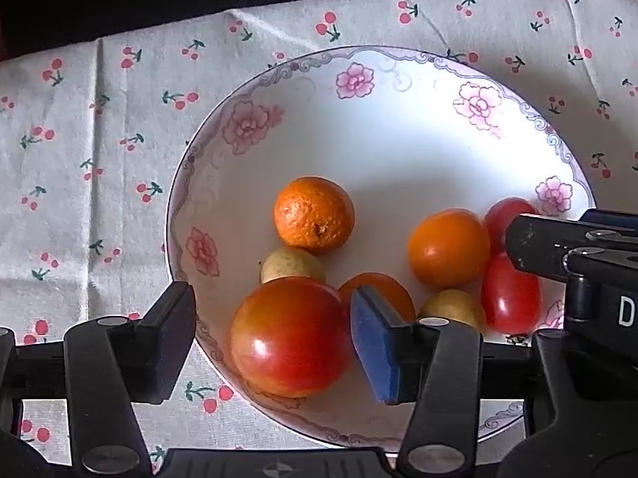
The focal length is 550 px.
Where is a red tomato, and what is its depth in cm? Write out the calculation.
Location: (288, 332)
Endpoints: (283, 277), (295, 397)
Size in pixels = sqrt((295 - 283)^2 + (397 - 277)^2) = 121 px
True size ≈ 4.1 cm
Distance from the camera = focal length * true size / size in pixels = 550 * 4.1 / 121 = 18.6 cm
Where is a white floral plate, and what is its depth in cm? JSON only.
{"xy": [415, 132], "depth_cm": 26.5}
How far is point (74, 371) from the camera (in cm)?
8.3
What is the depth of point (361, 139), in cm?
26.4
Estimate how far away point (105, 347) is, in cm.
9.2
